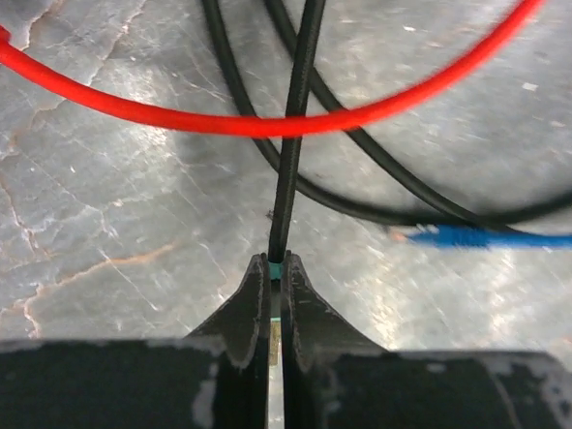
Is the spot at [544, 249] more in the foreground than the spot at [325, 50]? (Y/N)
N.
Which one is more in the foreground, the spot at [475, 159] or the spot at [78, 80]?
spot at [78, 80]
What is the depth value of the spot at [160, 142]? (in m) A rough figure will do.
0.17
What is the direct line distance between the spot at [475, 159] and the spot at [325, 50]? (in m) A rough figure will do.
0.09
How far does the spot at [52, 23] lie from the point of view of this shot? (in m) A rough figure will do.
0.14
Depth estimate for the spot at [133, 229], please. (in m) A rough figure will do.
0.18
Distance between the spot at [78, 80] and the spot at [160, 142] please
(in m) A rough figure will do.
0.04
